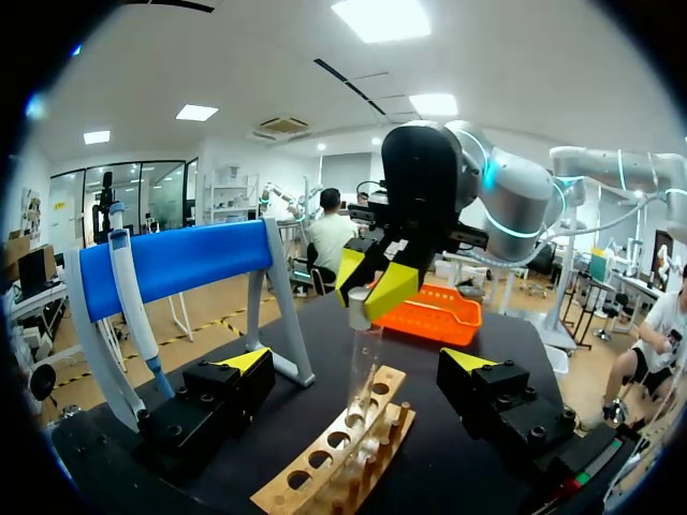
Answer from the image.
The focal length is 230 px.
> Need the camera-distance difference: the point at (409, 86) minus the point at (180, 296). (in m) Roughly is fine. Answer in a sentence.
The camera's distance to the point at (409, 86) is greater than its distance to the point at (180, 296) by 0.7 m.
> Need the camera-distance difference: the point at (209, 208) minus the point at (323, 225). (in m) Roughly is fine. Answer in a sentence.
The camera's distance to the point at (209, 208) is greater than its distance to the point at (323, 225) by 2.0 m.
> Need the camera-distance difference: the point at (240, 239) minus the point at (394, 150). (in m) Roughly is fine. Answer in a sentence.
The camera's distance to the point at (240, 239) is greater than its distance to the point at (394, 150) by 0.1 m.
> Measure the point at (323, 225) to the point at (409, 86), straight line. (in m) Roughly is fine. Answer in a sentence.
The Euclidean distance from the point at (323, 225) to the point at (409, 86) measures 2.1 m.
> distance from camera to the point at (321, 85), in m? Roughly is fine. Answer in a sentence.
The depth of the point at (321, 85) is 2.1 m.
